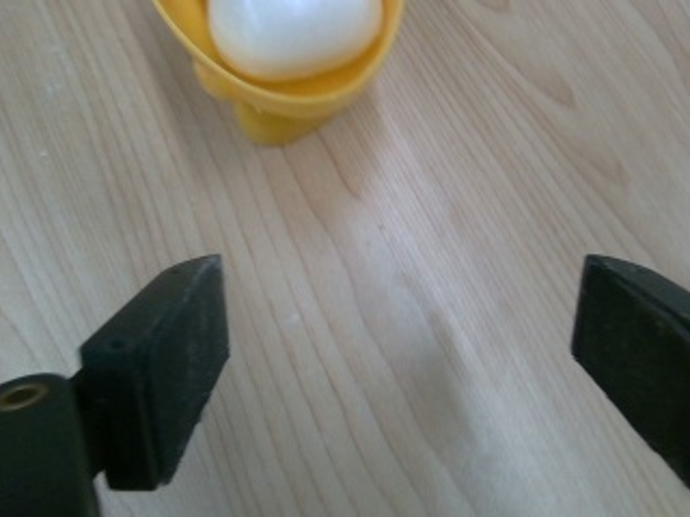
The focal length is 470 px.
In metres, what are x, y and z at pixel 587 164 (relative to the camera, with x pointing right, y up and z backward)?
(0.093, 0.036, -0.176)

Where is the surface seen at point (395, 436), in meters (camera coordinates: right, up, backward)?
(0.017, -0.058, -0.151)

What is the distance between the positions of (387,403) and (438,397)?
17mm

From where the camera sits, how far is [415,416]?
0.500ft

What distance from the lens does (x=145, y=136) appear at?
0.580 ft

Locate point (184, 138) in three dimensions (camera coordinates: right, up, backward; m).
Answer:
(-0.060, 0.045, -0.176)

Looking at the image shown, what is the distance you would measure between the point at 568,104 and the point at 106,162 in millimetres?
178

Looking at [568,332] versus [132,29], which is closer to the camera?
[568,332]

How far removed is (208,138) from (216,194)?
23 millimetres

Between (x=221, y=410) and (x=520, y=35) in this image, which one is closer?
(x=221, y=410)

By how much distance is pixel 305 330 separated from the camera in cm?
15.9

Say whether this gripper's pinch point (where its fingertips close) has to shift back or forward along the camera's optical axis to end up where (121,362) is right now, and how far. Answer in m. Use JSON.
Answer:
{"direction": "back", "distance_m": 0.046}

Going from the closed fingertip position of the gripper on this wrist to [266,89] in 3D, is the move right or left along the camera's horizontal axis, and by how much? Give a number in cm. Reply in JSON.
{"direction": "left", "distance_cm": 3.5}

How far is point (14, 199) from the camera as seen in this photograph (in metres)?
0.17

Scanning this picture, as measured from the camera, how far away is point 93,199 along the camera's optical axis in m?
0.17

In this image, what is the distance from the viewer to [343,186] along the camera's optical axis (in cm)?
17.3

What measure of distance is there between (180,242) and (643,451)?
6.77 inches

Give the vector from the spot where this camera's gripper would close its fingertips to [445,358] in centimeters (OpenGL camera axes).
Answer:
(2.1, -2.5, -4.5)

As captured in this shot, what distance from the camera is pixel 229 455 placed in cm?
15.0

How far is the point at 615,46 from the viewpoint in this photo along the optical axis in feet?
0.62

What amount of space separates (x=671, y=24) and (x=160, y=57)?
0.21 meters

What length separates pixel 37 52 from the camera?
186 mm

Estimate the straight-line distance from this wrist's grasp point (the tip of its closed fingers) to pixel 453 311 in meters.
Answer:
0.06

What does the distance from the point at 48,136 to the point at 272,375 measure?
12.2cm

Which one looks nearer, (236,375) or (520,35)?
(236,375)
